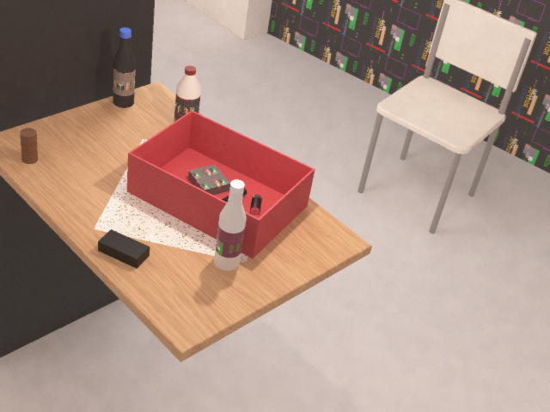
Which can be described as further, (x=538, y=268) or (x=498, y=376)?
(x=538, y=268)

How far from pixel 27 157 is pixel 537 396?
6.500 feet

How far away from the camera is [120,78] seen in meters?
2.312

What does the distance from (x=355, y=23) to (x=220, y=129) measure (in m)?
2.480

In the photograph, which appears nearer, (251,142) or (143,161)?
(143,161)

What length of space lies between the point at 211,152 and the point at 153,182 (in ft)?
0.852

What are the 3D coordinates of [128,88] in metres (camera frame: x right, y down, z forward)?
(-0.412, -0.330, 2.337)

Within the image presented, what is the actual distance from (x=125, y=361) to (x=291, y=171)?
1.126 meters

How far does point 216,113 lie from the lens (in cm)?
412.9

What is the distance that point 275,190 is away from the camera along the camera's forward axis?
7.110ft

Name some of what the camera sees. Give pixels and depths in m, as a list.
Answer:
- cylinder (28, 145): 2.081 m
- box (124, 248): 1.882 m

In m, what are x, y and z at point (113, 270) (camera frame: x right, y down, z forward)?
(-0.364, 0.146, 1.865)

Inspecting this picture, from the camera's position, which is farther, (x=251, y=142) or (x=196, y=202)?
(x=251, y=142)

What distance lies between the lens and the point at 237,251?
1.890m

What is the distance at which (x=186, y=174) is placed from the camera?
216.8cm

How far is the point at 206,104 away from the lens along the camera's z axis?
4.183 meters

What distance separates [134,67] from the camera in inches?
91.05

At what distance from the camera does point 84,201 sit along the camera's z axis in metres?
2.036
